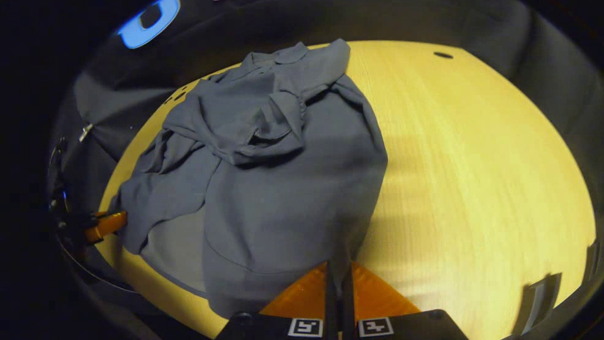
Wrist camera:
Question: Estimate depth: the spot at (486, 90).
Answer: Roughly 197 mm from the viewpoint.

Question: Which is more close to camera, the spot at (433, 290) or the spot at (432, 199)?
Answer: The spot at (433, 290) is closer.

Question: Need to know how much deeper the spot at (326, 85) is than the spot at (383, 181).
Answer: Around 102 mm, I think.

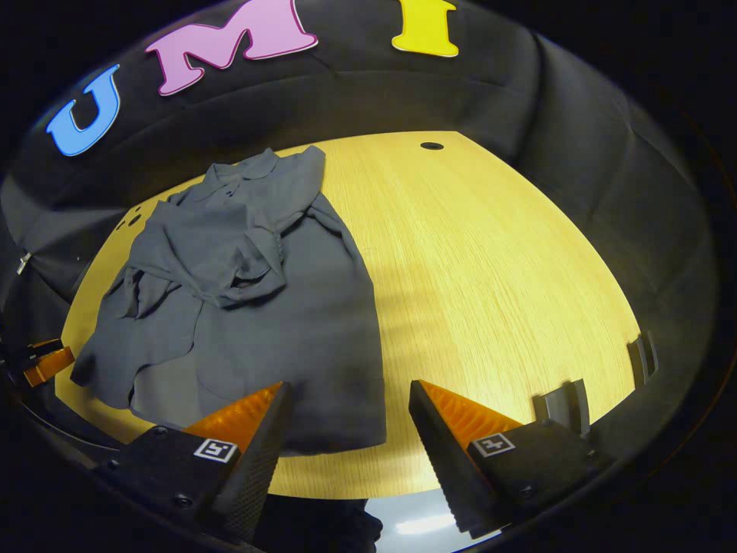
Question: Estimate depth: the spot at (428, 245).
Answer: Roughly 268 mm from the viewpoint.

Question: Which is more close to camera, the spot at (448, 385) or the spot at (229, 136)?
Answer: The spot at (448, 385) is closer.

Question: Need to know how much deeper the spot at (186, 190) is than the spot at (225, 426).
Answer: Around 385 mm, I think.

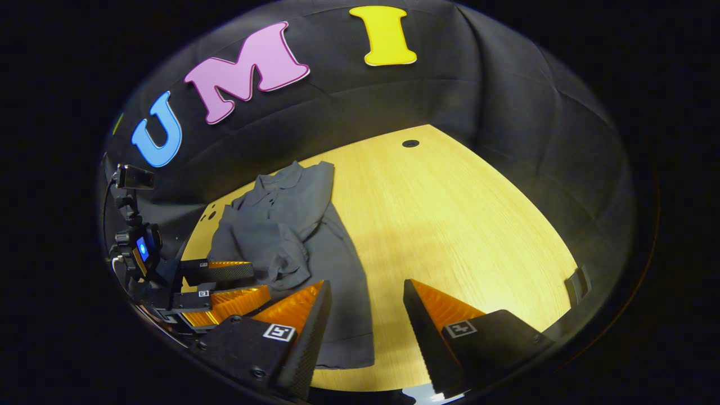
Question: Estimate depth: the spot at (233, 102).
Answer: Roughly 339 mm from the viewpoint.

Question: Which is more close to camera, the spot at (398, 336) or the spot at (315, 195)?
Answer: The spot at (398, 336) is closer.

Question: Need to know how much deeper the spot at (373, 136) is than the spot at (232, 295).
Answer: Around 496 mm, I think.

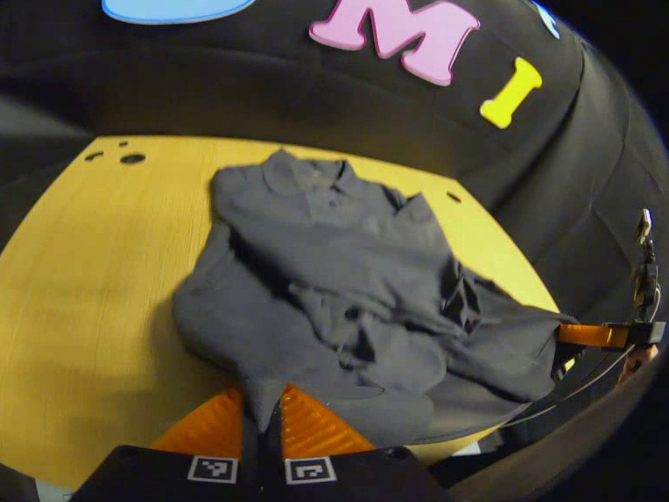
Question: Estimate depth: the spot at (338, 458).
Answer: Roughly 66 mm from the viewpoint.

Question: Which is more close to camera, the spot at (435, 98) or the spot at (153, 300)?
Answer: The spot at (153, 300) is closer.

Question: Need to know how much deeper the spot at (407, 136) is than the spot at (218, 455).
Answer: Around 590 mm, I think.

